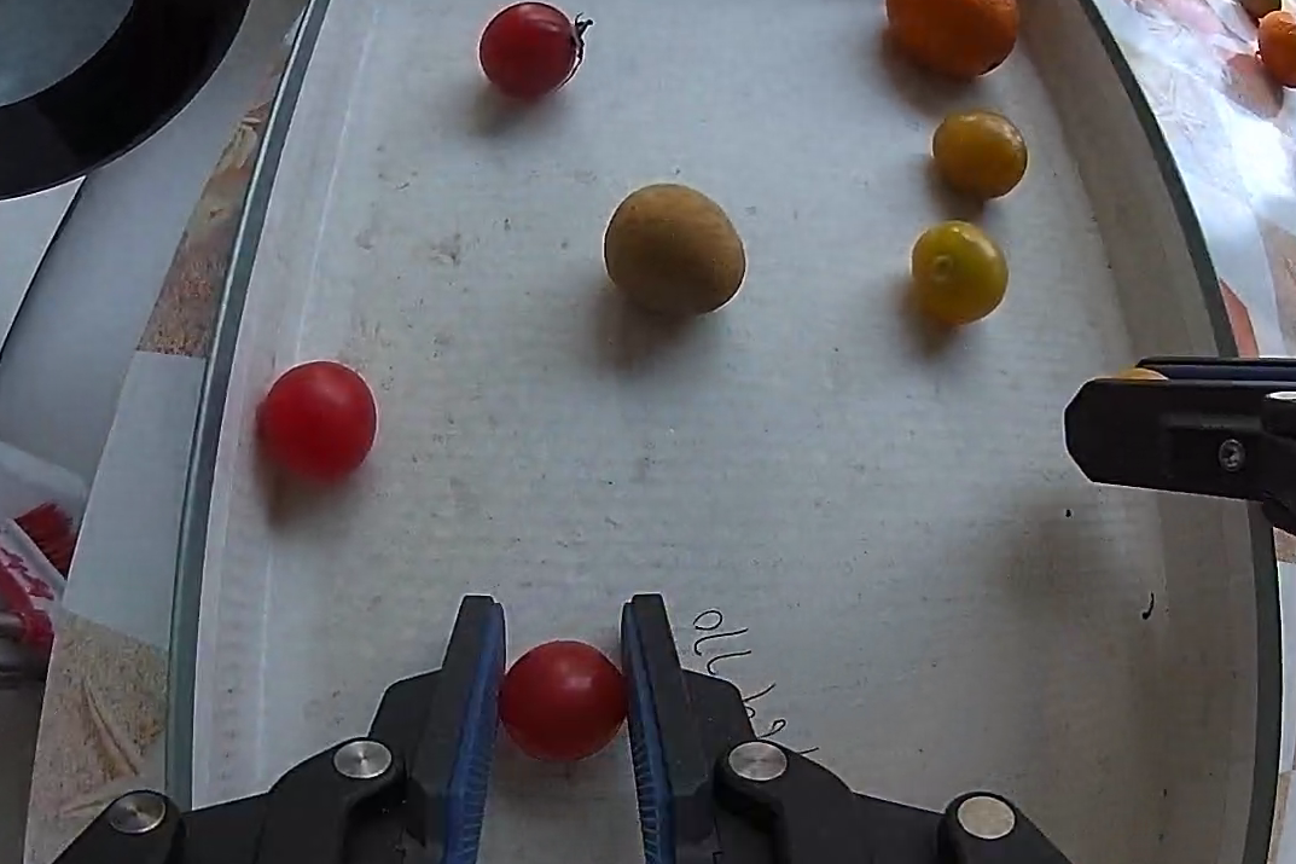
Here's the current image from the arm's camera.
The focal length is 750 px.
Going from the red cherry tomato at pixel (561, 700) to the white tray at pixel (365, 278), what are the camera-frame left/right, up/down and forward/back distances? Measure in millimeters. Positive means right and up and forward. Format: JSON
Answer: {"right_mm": -42, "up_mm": 73, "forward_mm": 43}
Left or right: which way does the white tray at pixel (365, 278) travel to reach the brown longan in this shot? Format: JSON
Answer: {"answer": "right"}
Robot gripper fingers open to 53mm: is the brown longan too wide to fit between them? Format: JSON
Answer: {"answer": false}
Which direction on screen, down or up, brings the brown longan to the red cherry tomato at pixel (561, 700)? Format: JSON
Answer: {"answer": "down"}
